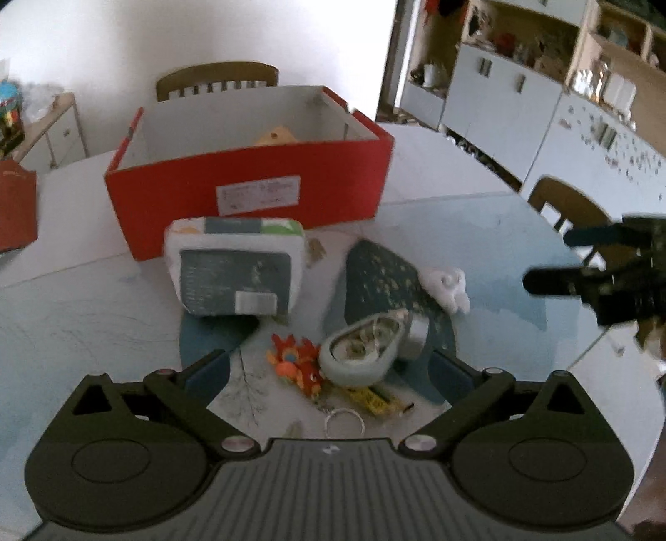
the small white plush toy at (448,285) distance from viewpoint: 28 cm.
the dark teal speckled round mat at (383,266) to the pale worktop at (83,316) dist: 31 cm.
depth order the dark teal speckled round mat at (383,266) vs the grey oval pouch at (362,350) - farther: The dark teal speckled round mat.
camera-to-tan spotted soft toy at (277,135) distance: 35 cm.
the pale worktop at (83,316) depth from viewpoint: 23 cm.
